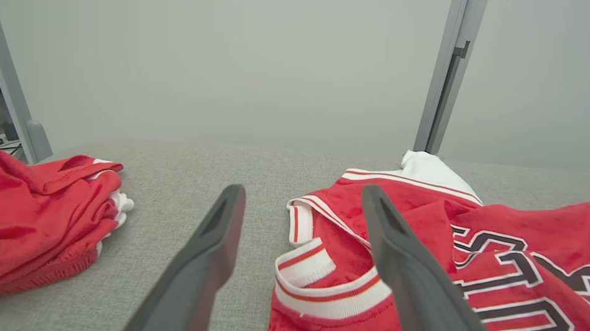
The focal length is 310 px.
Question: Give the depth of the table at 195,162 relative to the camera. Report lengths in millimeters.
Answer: 390 mm

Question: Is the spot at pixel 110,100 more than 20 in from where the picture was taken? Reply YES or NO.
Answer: YES

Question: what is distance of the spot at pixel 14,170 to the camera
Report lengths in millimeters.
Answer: 262 mm

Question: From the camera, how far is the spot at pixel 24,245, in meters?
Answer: 0.197 m

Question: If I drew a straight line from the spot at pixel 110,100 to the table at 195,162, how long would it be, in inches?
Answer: 19.5 in

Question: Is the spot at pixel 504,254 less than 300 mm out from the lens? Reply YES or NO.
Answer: YES

